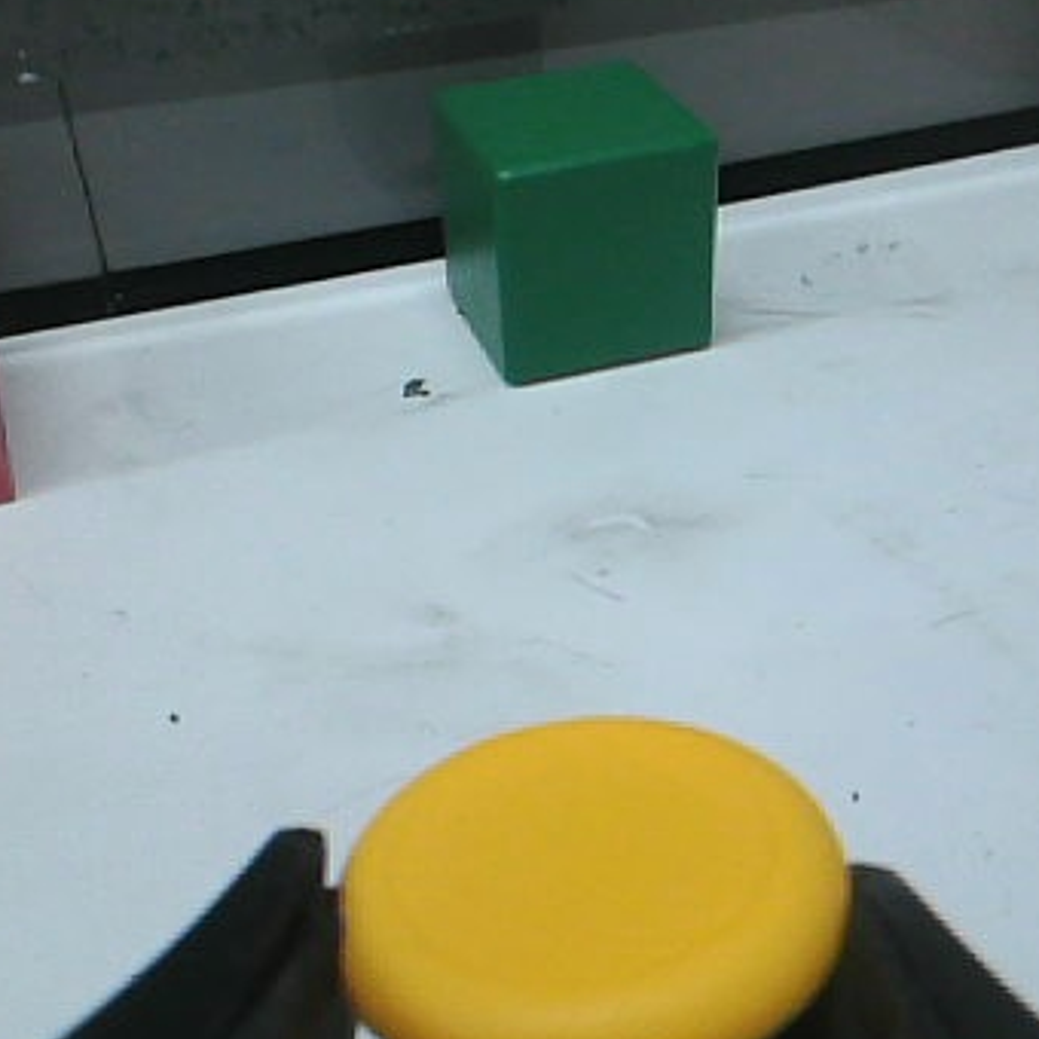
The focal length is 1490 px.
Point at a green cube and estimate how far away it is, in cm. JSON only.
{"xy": [579, 178], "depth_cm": 29.8}
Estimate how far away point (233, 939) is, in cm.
10.1
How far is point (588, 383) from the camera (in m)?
0.325
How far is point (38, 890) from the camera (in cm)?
21.7
